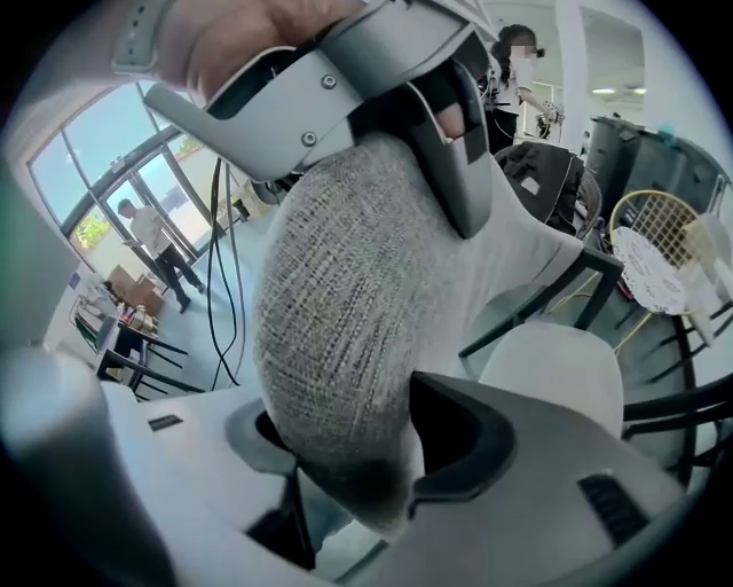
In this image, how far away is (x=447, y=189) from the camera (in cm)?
7.8

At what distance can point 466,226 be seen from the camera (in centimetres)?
9.6

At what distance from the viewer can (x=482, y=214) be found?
0.090m

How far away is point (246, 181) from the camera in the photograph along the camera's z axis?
8.766 ft

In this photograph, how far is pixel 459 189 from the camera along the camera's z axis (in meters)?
0.075
